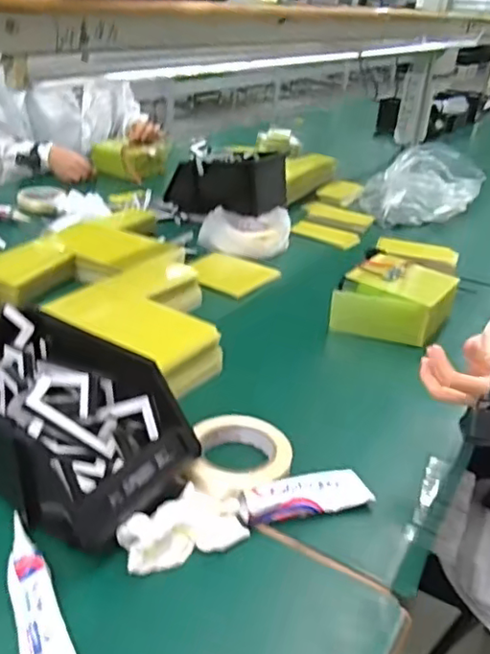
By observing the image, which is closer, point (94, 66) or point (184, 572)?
point (184, 572)

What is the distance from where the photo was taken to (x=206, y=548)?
55.4 cm

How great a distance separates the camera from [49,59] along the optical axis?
0.652 metres

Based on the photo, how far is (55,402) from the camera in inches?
24.69

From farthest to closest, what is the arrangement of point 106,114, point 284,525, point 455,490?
point 106,114, point 455,490, point 284,525

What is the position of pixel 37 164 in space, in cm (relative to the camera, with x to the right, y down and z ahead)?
(-53.3, -41.8, 156.2)

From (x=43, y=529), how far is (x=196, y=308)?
0.497m

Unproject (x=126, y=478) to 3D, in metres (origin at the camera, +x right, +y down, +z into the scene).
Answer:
(-0.108, 0.138, 0.556)

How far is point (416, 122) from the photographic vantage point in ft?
6.743

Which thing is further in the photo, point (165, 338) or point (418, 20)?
point (418, 20)

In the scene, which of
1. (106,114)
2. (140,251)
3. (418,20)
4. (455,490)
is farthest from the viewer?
(106,114)

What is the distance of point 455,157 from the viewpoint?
1.609m

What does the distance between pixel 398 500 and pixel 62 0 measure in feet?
2.041

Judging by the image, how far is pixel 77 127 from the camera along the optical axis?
1654 mm

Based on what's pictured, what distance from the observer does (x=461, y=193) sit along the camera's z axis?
146.1 centimetres

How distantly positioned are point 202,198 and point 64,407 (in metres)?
0.774

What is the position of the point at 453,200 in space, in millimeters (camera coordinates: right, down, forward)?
(493, -299, 1434)

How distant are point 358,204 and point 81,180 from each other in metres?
0.717

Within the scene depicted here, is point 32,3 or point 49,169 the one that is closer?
point 32,3

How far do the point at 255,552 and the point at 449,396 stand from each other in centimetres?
24.5

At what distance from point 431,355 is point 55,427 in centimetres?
39.0

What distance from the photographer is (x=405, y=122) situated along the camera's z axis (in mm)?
2034

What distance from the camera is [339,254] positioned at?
1.297 meters
